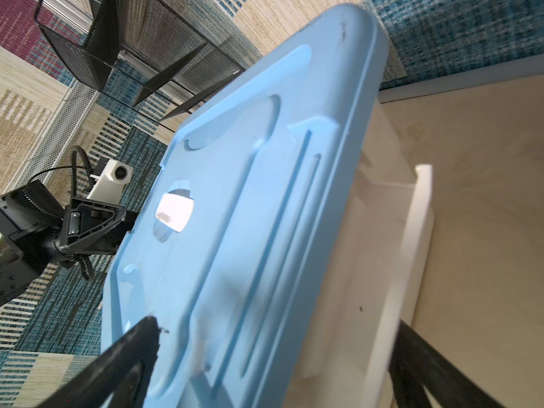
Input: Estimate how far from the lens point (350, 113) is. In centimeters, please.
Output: 8.7
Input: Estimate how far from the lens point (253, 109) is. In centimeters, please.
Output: 15.1
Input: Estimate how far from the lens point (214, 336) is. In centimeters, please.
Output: 9.0
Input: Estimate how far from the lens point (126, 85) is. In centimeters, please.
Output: 67.6
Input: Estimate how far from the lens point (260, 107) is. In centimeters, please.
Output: 14.1
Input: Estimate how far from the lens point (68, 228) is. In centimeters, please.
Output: 30.0
